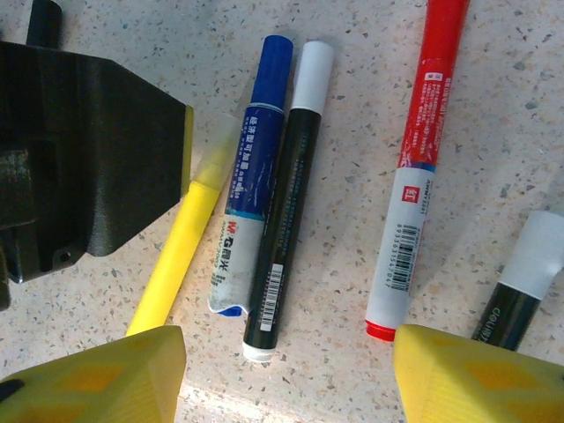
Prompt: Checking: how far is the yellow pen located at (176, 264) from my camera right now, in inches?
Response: 6.6 in

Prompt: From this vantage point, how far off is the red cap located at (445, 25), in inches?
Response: 5.4 in

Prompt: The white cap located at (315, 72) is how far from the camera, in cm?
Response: 15.1 cm

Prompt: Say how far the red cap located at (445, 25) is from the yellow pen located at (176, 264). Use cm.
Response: 15.8 cm

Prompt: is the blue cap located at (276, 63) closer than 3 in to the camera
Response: no

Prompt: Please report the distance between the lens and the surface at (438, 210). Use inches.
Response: 5.7 in

